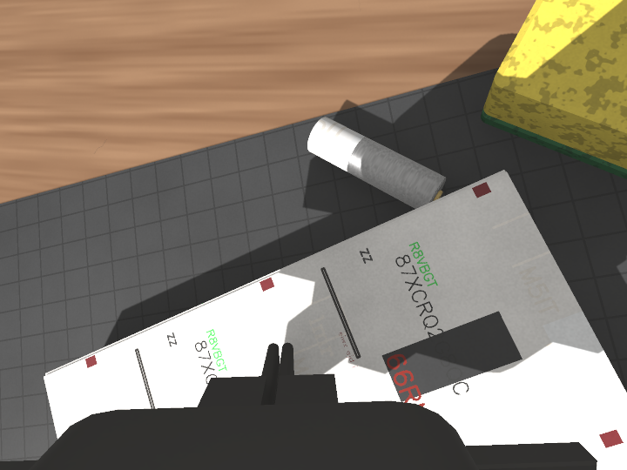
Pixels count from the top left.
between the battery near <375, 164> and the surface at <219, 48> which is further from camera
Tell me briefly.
Probably the surface at <219, 48>.
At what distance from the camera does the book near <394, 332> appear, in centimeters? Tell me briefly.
Looks like 11.9 centimeters.
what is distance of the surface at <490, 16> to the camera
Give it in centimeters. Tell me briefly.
About 15.0 centimeters.
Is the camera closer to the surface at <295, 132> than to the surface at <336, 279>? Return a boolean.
false
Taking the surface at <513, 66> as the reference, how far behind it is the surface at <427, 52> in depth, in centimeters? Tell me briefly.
It's 3.9 centimeters farther away.
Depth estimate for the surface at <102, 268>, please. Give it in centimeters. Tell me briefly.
About 17.8 centimeters.
